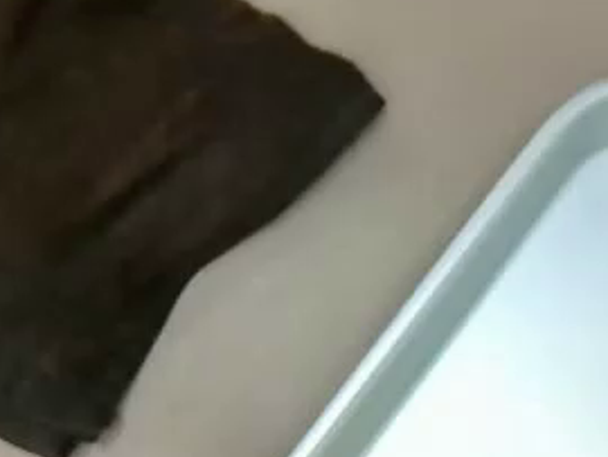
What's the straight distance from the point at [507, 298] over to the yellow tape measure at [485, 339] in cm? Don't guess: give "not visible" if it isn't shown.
not visible

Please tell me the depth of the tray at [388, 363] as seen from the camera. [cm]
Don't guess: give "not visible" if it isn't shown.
around 22 centimeters

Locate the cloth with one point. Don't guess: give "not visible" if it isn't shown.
[70, 151]

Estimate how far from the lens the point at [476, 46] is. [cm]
around 28 centimeters

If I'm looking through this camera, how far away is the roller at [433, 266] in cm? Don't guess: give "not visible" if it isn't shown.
not visible

